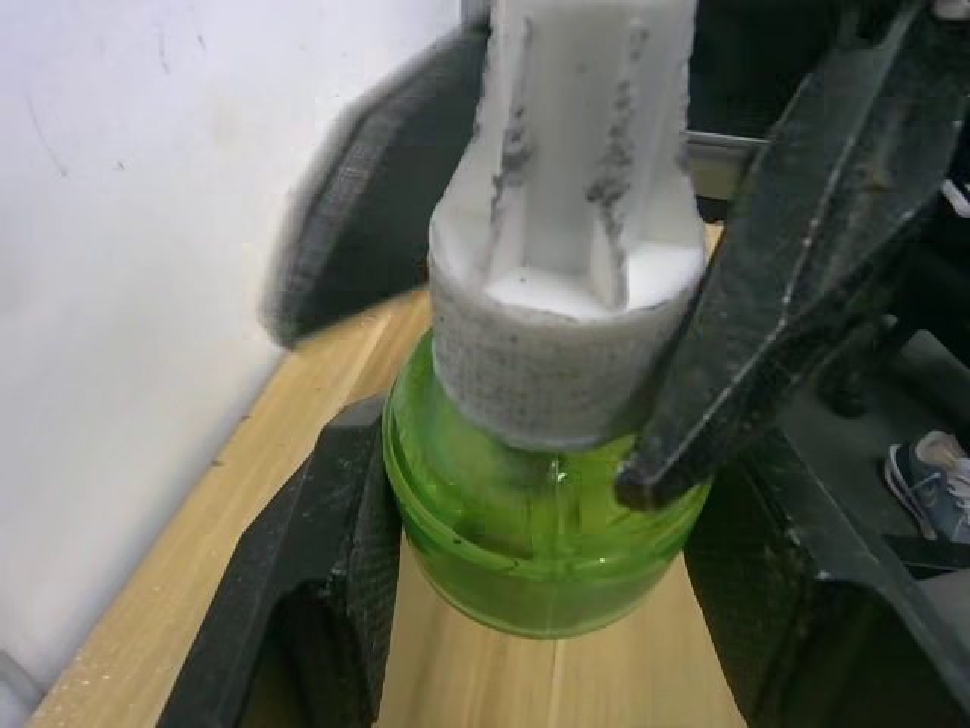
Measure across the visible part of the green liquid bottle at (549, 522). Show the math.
Physical size ≈ 3.6 cm
Opposite edges: (383, 440), (660, 578)
Size in pixels = √((660 - 383)² + (578 - 440)²) = 309 px
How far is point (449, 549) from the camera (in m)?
0.07
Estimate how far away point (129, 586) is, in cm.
26.3
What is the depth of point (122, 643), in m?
0.24
